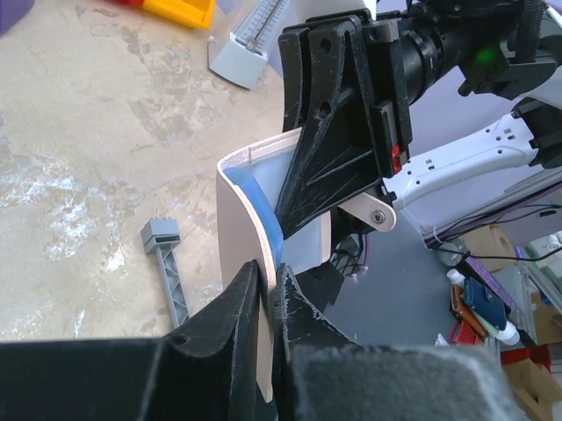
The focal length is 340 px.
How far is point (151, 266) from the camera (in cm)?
38.8
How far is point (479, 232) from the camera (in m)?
0.820
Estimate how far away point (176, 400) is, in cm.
3.5
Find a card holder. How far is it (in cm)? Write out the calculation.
Position in the image: (459, 307)
Endpoints: (451, 289), (477, 334)
Size in the image = √((477 − 451)² + (334 − 289)²) = 52 px
Real size ≈ 10.6 cm
Depth = focal length × real size / size in the image = 340 × 10.6 / 52 = 69.3 cm
